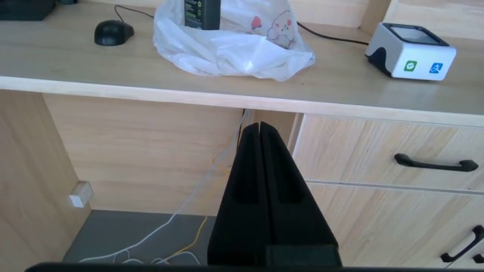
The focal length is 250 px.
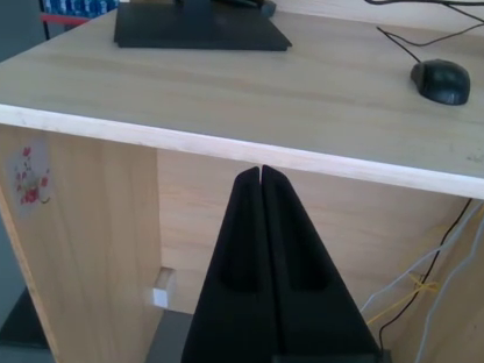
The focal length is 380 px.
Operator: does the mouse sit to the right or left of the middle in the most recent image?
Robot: right
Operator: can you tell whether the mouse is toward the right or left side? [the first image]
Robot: left
